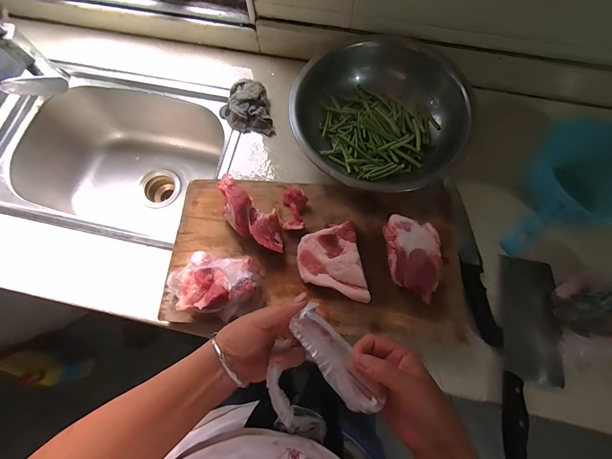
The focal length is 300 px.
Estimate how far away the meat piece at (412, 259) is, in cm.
43.8
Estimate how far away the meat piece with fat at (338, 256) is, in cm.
44.2
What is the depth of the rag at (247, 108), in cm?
58.0
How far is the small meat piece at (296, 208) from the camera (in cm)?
47.8
